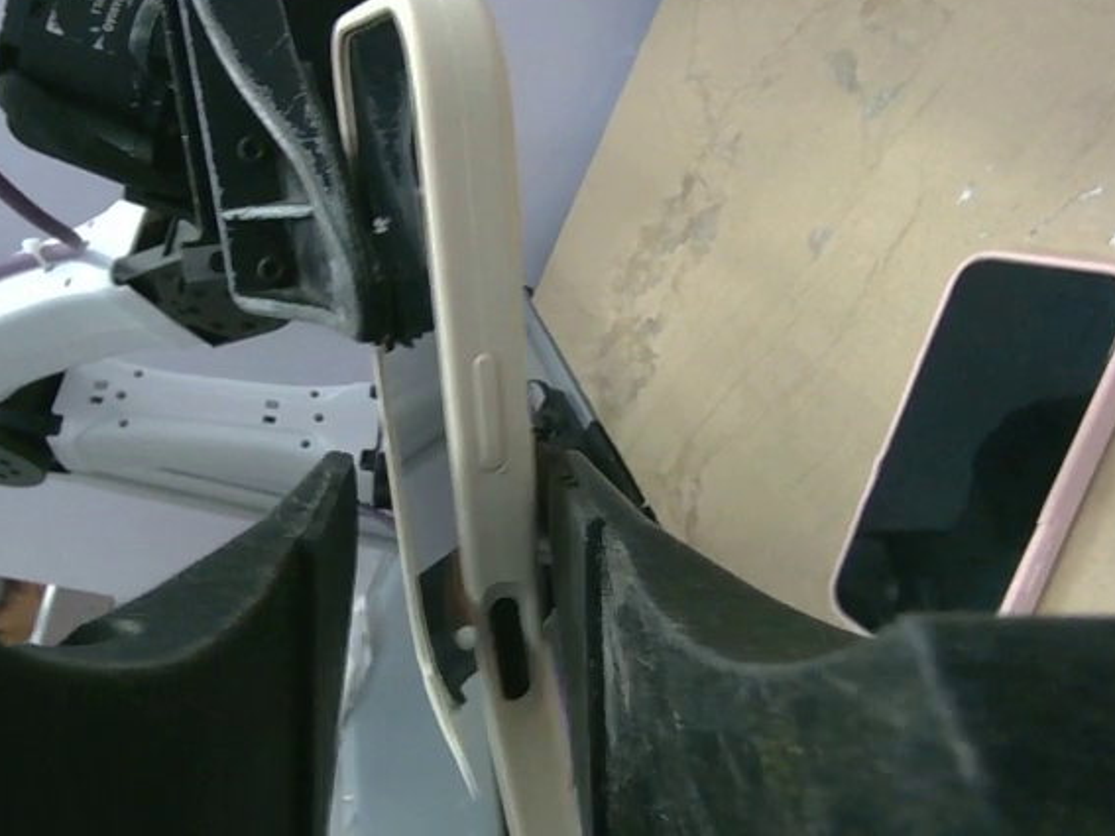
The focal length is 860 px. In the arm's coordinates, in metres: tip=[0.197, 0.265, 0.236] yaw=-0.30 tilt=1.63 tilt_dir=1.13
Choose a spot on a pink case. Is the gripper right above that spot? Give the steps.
Pink case: at (1064, 496)
Where the gripper would land: right of the picture
Gap right in the picture ≈ -0.017 m
Gap up in the picture ≈ 0.068 m
Picture right, in the arm's axes = (cos(yaw), sin(yaw)) = (cos(-0.30), sin(-0.30)) = (0.955, -0.296)
Picture up, in the arm's axes = (-sin(yaw), cos(yaw)) = (0.296, 0.955)
Move = gap right × picture right + gap up × picture up = -0.017 × (0.955, -0.296) + 0.068 × (0.296, 0.955) = (0.004, 0.070) m
Goal = tip + move = (0.197, 0.265) + (0.004, 0.070) = (0.201, 0.335) m
Length of the move = √(0.004² + 0.070²) = 0.070 m
Lined up (within 0.02 m)? 0.070 ≥ 0.02, so no
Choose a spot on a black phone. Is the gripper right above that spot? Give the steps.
Black phone: at (1047, 323)
Where the gripper would land: right of the picture
Gap right in the picture ≈ 0.012 m (measured parallel to the ground, though from here the point appears left of the landing spot)
Gap up in the picture ≈ 0.120 m
Picture right, in the arm's axes = (cos(yaw), sin(yaw)) = (cos(-0.30), sin(-0.30)) = (0.955, -0.296)
Picture up, in the arm's axes = (-sin(yaw), cos(yaw)) = (0.296, 0.955)
Move = gap right × picture right + gap up × picture up = 0.012 × (0.955, -0.296) + 0.120 × (0.296, 0.955) = (0.047, 0.111) m
Goal = tip + move = (0.197, 0.265) + (0.047, 0.111) = (0.244, 0.376) m
Length of the move = √(0.047² + 0.111²) = 0.121 m
Lined up (within 0.02 m)? 0.121 ≥ 0.02, so no
